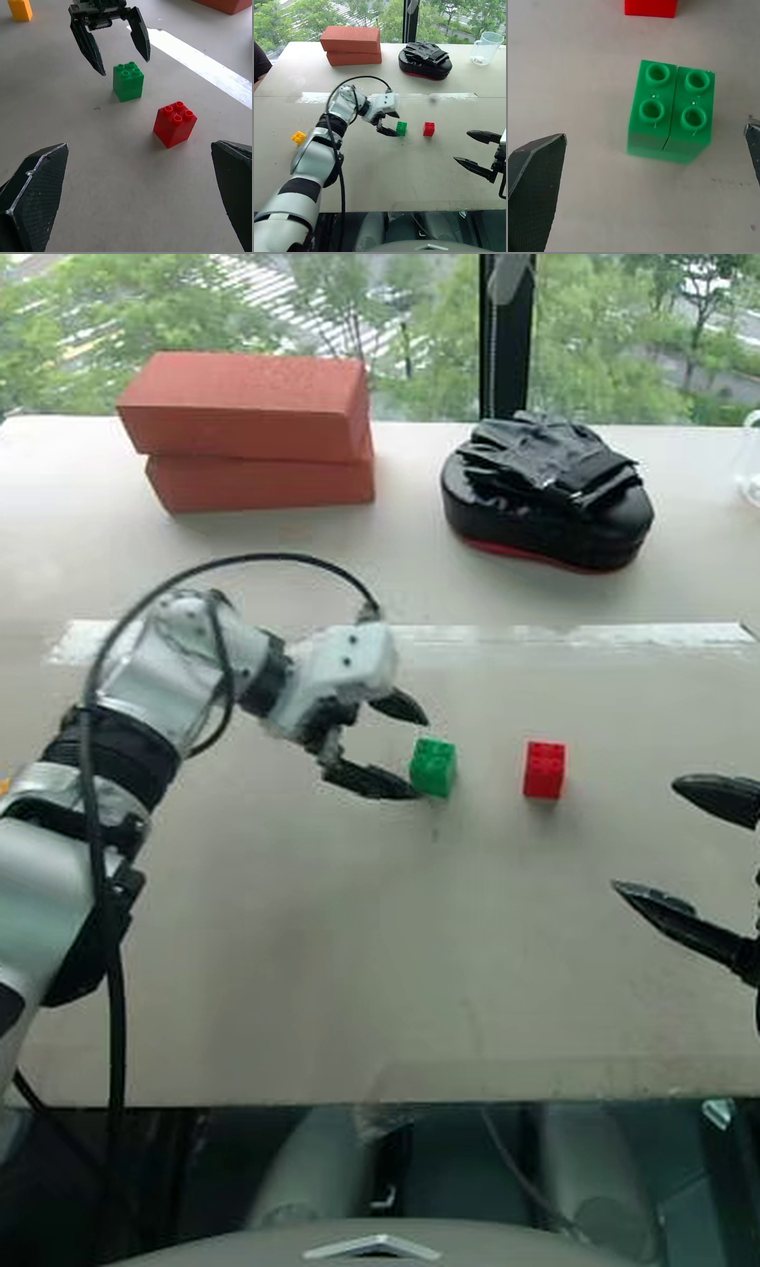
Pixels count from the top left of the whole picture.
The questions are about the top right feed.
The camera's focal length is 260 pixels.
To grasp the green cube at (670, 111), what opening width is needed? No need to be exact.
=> 31 millimeters
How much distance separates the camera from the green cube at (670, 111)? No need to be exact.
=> 103 millimeters
